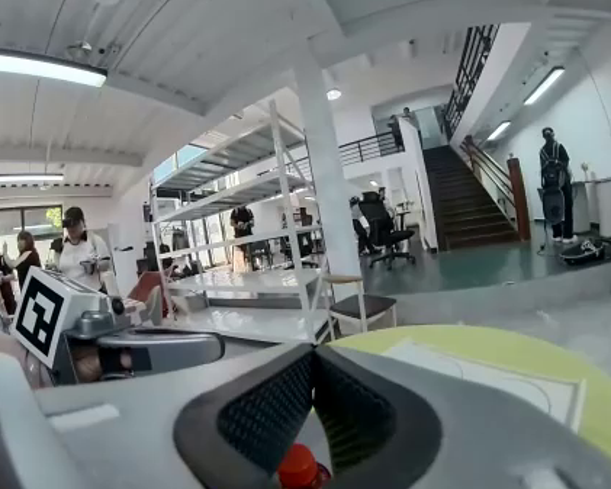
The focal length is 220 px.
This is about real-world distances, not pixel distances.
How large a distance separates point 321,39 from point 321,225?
5.980 feet

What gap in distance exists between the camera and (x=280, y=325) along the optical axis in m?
1.890

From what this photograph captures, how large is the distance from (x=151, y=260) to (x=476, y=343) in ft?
18.983

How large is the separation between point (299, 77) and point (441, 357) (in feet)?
7.789

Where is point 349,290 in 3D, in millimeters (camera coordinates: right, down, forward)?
(386, 417, 1913)

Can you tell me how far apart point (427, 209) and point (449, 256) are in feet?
2.958

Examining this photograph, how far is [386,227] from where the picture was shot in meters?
3.003

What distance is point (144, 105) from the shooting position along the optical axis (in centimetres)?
207.1

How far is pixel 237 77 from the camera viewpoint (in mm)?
2083

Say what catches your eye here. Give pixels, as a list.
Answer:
- cap (298,467)

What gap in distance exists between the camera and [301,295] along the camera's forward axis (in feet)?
5.015

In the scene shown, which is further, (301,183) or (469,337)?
(301,183)

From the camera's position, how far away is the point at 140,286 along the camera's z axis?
86.84 inches

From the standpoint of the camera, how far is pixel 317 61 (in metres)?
1.776

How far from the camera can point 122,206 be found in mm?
4370

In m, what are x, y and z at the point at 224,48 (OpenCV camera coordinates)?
(-0.809, -1.863, 1.611)

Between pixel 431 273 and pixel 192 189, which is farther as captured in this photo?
pixel 192 189

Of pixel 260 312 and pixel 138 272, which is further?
pixel 138 272
